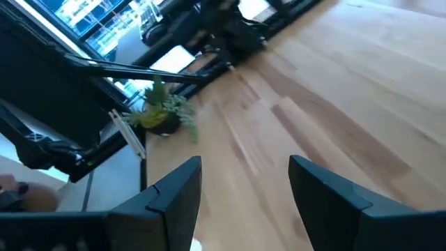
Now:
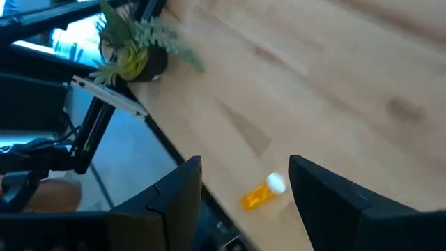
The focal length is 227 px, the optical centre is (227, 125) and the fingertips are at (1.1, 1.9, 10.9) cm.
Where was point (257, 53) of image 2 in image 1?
[234, 149]
